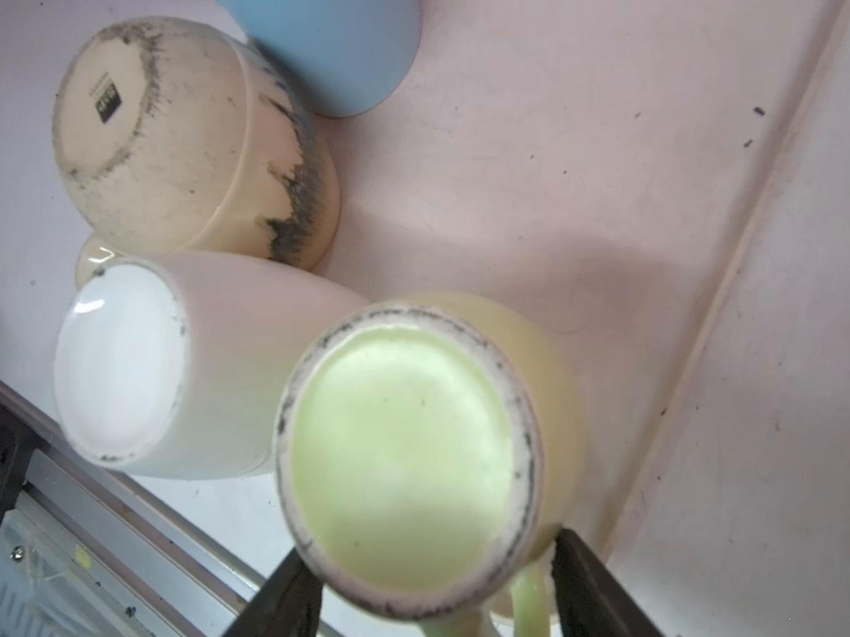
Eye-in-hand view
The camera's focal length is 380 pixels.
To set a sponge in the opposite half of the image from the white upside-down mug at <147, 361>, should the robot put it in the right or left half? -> right
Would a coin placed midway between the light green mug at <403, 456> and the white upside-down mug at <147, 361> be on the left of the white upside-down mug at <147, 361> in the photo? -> no
